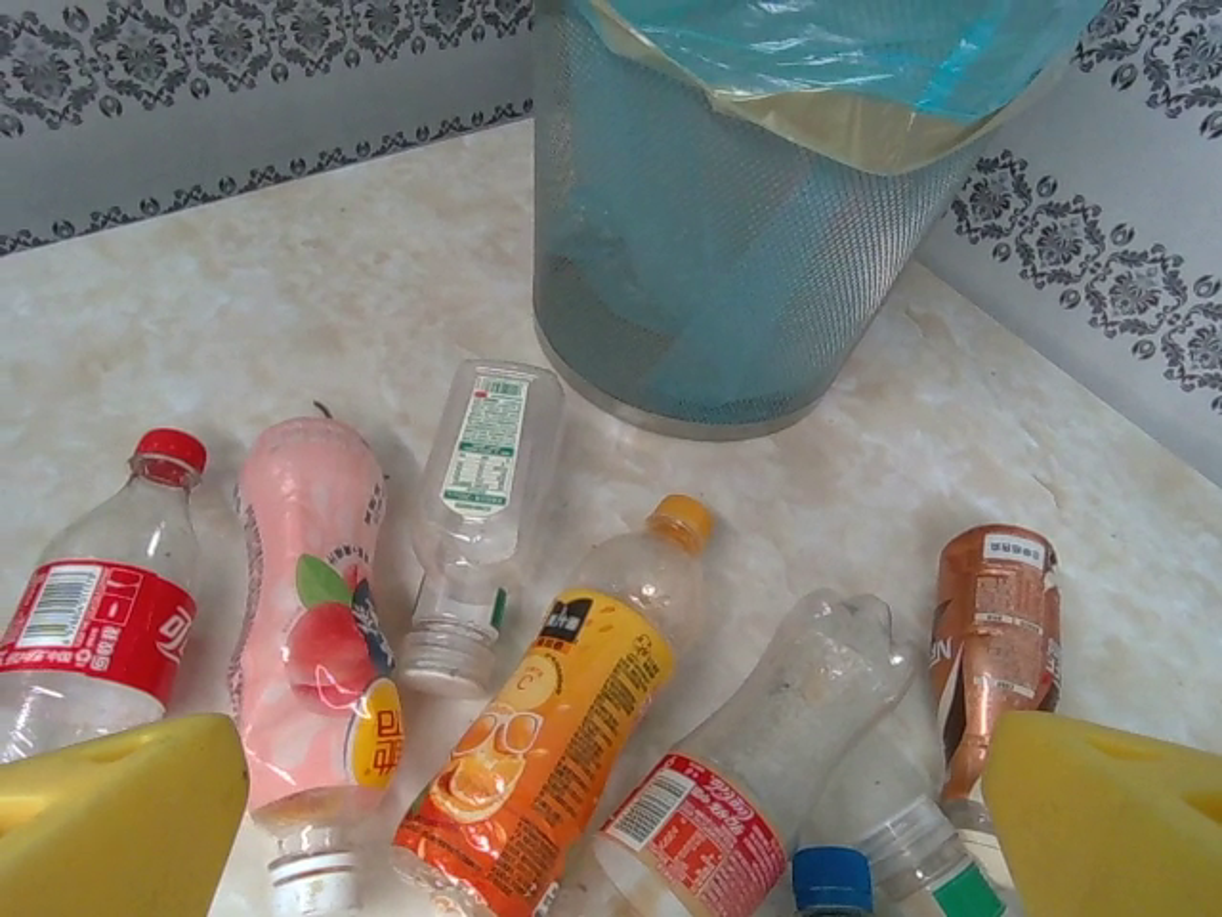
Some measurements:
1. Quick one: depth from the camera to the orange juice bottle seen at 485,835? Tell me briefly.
The depth is 25.9 cm.
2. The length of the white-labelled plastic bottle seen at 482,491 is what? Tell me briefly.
It's about 16.4 cm long.
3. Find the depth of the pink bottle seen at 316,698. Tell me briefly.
Estimated at 27.3 cm.
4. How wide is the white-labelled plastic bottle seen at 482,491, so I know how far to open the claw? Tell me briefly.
Around 5.7 cm, I'd say.
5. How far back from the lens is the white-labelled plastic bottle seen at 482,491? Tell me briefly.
About 34.7 cm.
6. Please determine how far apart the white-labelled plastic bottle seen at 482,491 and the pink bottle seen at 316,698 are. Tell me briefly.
~11.4 cm
